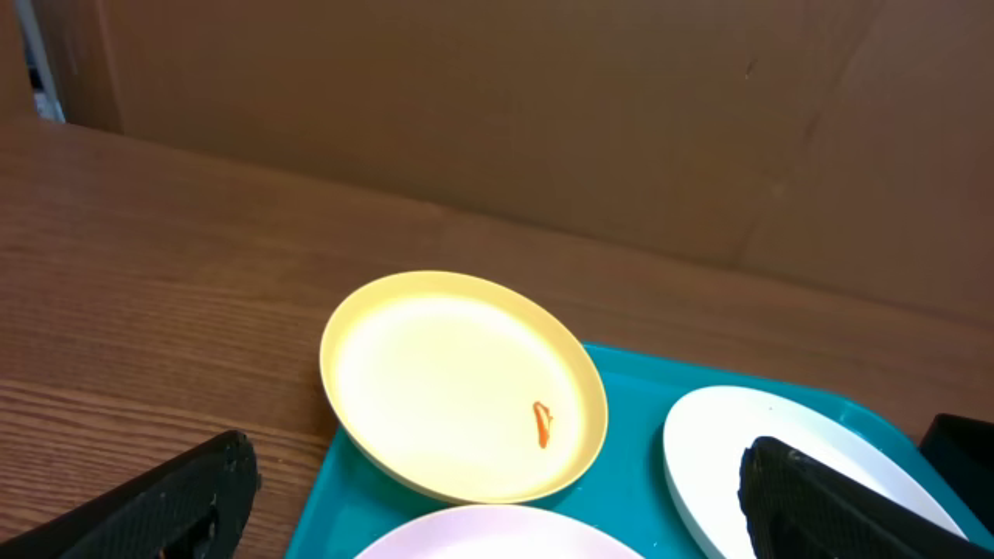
> How big is the gap between the gripper tips and the tray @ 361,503?
7.7 inches
> which way to nudge the arm for the plate @ 463,387, left or right
Left
> Forward distance along the gripper's pointing direction, fingertips to the plate @ 463,387?
7.8 inches
